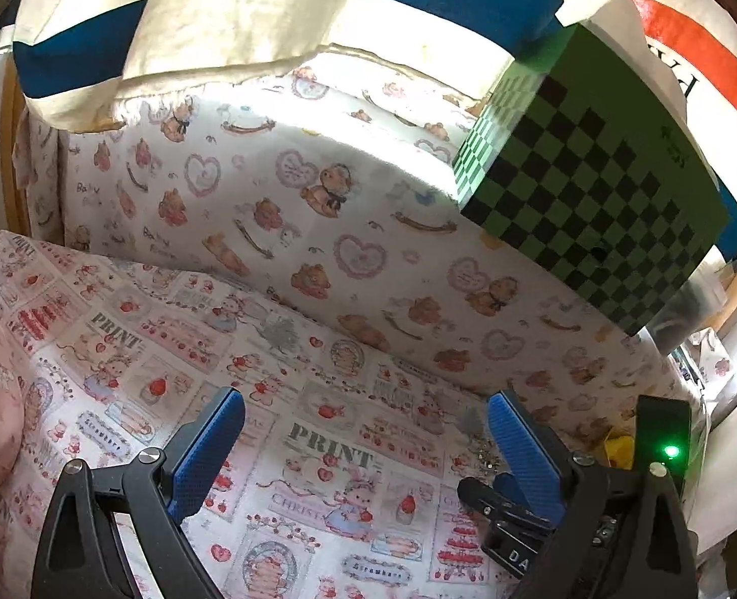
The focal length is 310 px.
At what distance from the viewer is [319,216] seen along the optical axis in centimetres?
20.0

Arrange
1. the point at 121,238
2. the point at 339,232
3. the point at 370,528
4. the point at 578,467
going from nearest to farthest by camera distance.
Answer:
1. the point at 578,467
2. the point at 370,528
3. the point at 339,232
4. the point at 121,238

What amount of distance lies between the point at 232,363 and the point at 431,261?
15.0cm

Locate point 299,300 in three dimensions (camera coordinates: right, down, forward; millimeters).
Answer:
(-55, 1, 243)

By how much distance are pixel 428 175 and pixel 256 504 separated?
0.716ft

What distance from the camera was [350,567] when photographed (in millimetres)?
122

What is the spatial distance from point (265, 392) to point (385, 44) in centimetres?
22.1

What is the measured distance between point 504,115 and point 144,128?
0.265 m

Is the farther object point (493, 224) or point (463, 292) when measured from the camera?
point (463, 292)

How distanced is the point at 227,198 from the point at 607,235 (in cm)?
25.4

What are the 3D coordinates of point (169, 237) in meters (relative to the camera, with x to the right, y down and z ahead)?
(-0.173, -0.055, 0.226)

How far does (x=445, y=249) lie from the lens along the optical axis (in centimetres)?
19.5

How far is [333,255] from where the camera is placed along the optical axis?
0.215m

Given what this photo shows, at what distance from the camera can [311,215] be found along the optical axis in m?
0.201

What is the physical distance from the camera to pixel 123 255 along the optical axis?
0.818ft

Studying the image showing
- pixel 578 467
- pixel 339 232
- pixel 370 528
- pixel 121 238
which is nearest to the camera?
pixel 578 467

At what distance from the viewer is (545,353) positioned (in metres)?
0.228

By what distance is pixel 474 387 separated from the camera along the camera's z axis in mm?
267

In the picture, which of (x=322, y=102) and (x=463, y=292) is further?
(x=322, y=102)

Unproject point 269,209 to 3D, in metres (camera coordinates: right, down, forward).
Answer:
(-0.069, -0.063, 0.204)

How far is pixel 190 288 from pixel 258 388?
109 mm

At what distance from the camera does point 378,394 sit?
0.223 m

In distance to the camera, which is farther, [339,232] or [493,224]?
[339,232]
